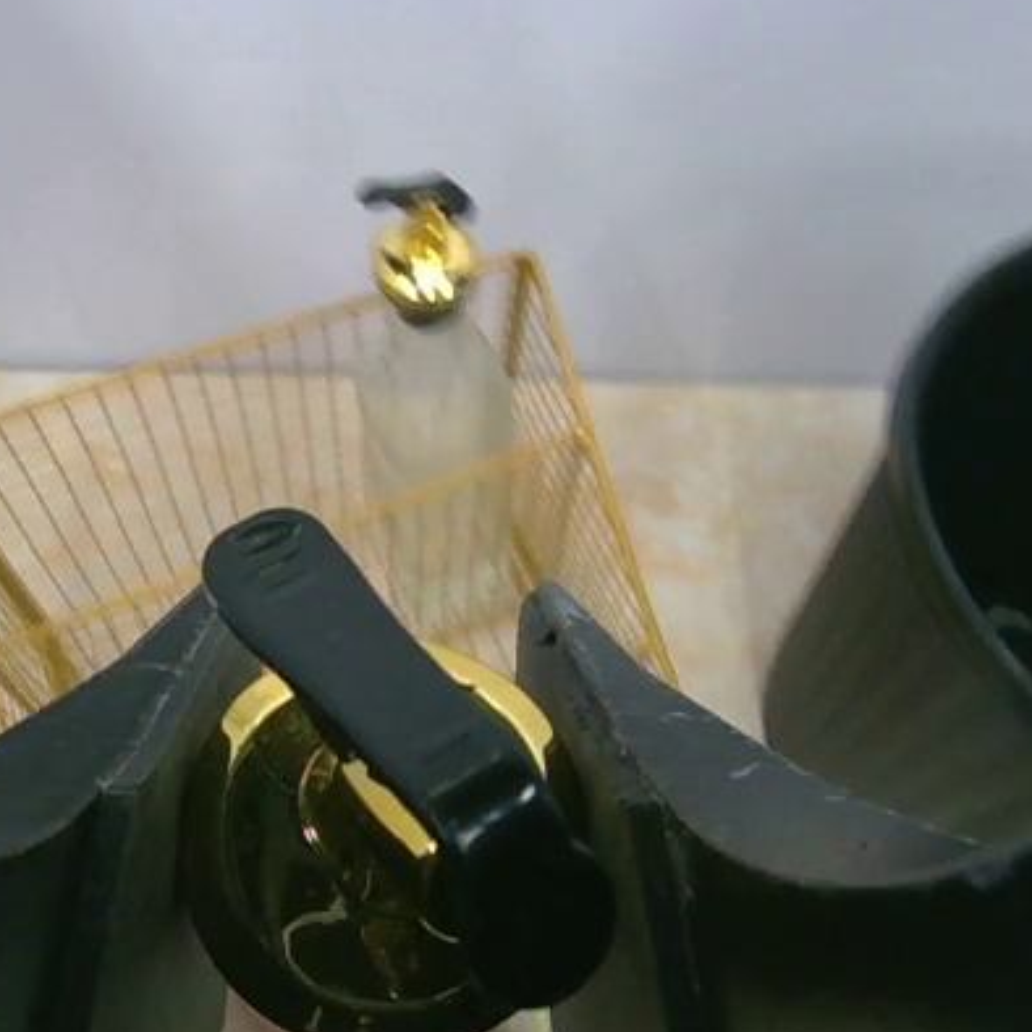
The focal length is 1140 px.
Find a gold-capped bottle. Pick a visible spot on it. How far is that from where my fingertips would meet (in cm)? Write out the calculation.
Where the fingertips would meet: pixel (382, 608), depth ≈ 14.9 cm
Gold-capped bottle: pixel (436, 407), depth ≈ 42.9 cm
Ahead = object depth - fingertip depth = 42.9 - 14.9 = 28.0 cm
Right of the fingertips ≈ 2.0 cm
Down from the fingertips ≈ -4.0 cm
Total distance = sqrt(ahead^2 + right^2 + down^2) = sqrt(28.0^2 + 2.0^2 + (-4.0)^2) = 28.4 cm
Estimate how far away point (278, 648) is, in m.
0.098
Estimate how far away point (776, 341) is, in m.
0.673
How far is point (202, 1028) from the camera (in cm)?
10.8
